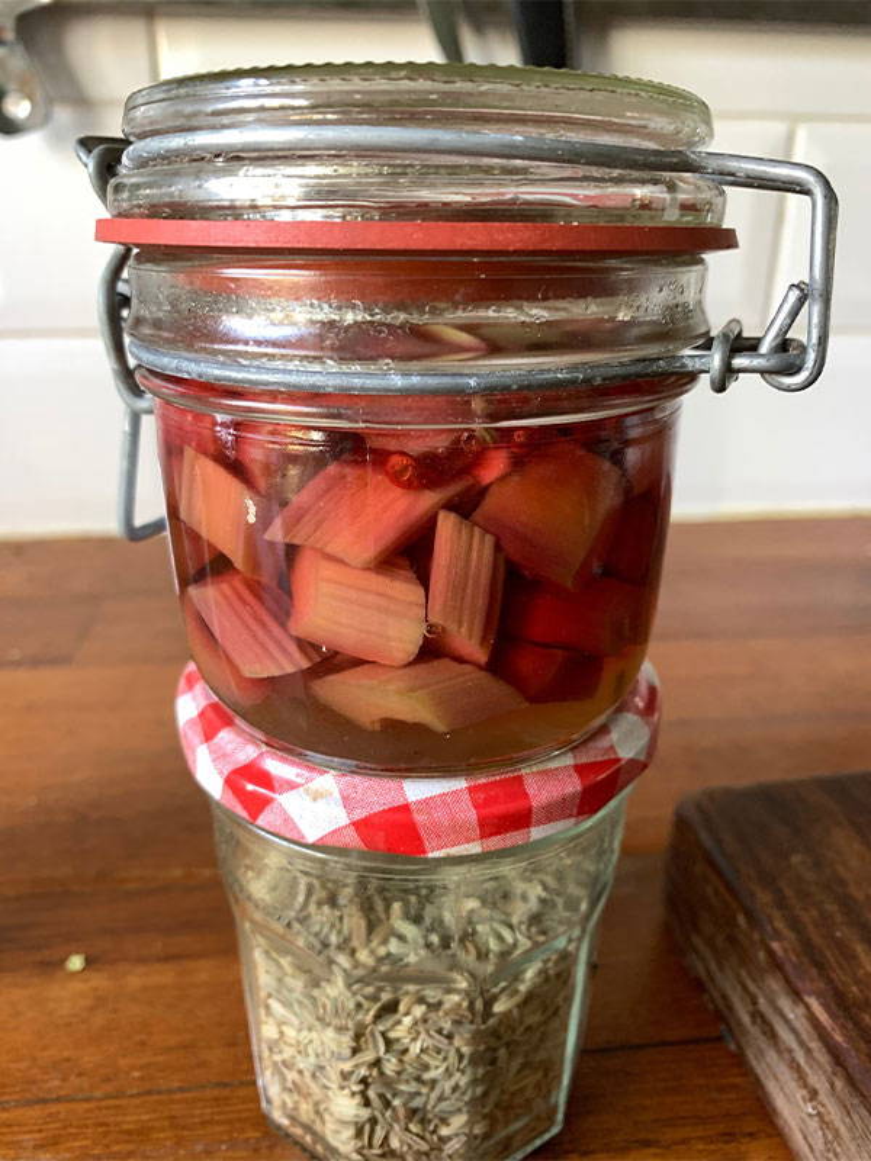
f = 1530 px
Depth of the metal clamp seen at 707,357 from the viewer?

26.3 cm.

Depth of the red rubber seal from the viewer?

23.5 cm.

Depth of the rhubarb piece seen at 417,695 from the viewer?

26.6 cm.

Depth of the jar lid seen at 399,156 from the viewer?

24.4 cm.

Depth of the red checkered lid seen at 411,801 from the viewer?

28.2 cm.

